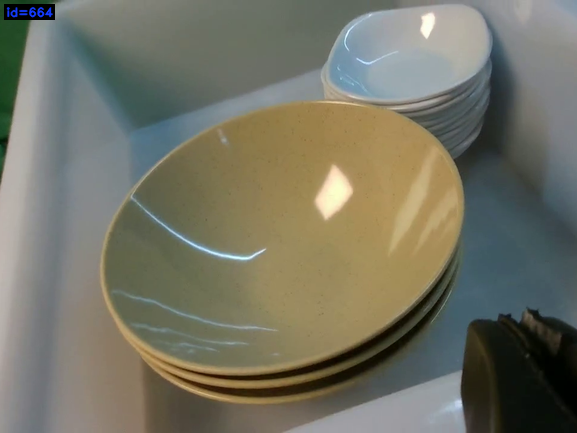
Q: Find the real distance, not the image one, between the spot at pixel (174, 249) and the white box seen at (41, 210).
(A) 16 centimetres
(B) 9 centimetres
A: (B) 9 centimetres
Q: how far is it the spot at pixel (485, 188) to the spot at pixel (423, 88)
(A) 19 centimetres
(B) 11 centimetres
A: (B) 11 centimetres
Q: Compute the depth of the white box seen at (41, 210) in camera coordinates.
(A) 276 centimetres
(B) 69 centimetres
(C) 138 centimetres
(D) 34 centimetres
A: (D) 34 centimetres
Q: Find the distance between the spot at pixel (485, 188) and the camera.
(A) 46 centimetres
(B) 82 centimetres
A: (A) 46 centimetres
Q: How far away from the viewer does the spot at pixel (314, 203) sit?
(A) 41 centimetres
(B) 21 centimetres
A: (A) 41 centimetres
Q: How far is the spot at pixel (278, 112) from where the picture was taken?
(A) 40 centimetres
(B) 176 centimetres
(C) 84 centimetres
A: (A) 40 centimetres
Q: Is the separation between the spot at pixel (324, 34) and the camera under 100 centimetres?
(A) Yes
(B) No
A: (A) Yes
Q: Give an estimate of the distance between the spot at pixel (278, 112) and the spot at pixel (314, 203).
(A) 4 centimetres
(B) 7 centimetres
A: (B) 7 centimetres
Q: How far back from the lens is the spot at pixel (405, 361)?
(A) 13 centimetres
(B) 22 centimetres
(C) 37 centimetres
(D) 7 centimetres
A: (C) 37 centimetres
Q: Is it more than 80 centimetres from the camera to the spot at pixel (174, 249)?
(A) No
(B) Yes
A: (A) No
